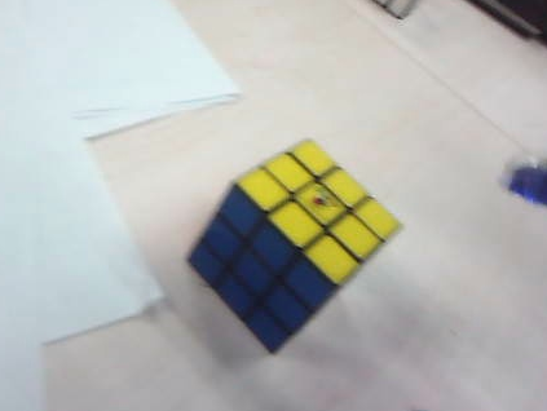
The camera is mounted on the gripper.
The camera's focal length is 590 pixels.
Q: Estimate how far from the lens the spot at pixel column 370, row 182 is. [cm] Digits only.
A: 36.3
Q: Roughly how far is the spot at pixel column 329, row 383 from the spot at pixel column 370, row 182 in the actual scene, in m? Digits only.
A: 0.142
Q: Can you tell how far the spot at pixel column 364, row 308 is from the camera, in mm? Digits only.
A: 296
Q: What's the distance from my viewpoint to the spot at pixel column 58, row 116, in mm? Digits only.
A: 284
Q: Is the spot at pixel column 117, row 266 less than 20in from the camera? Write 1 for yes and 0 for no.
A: 1
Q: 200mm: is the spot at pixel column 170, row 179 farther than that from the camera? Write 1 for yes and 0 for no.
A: 1
